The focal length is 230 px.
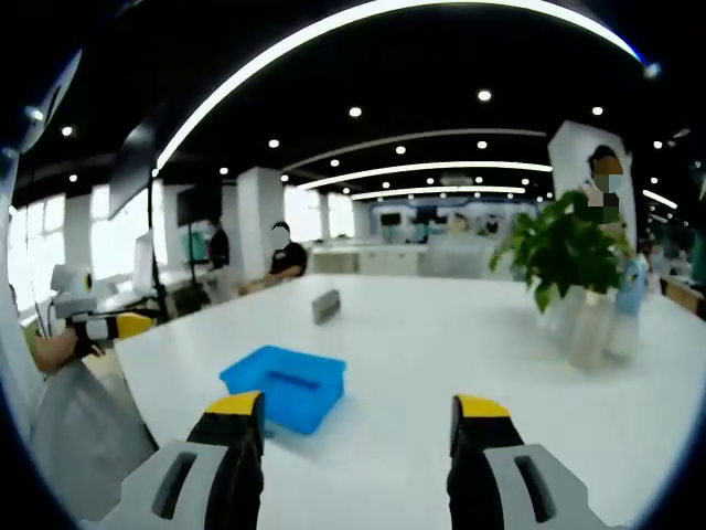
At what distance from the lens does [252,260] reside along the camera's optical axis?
395.8 centimetres

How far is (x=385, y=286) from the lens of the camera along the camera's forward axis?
1.01 m

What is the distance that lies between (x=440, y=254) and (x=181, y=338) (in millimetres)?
1611

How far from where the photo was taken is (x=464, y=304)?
698mm

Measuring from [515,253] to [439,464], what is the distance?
51.2cm

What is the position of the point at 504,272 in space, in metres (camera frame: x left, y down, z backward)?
(-1.403, -0.085, -1.897)

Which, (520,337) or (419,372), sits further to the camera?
(520,337)

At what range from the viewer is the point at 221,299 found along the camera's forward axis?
86.46 inches

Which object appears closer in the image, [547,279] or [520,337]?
[547,279]

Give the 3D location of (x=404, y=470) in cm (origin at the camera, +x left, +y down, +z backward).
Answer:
(-5.1, 20.4, -18.6)

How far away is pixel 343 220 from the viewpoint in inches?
232.24

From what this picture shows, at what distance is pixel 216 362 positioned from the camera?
1.373ft

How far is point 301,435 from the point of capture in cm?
24.6

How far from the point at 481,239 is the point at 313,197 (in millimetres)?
5133

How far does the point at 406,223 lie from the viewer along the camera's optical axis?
549.1 cm

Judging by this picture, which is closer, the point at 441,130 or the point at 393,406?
the point at 393,406

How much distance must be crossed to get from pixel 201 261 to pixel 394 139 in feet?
11.16

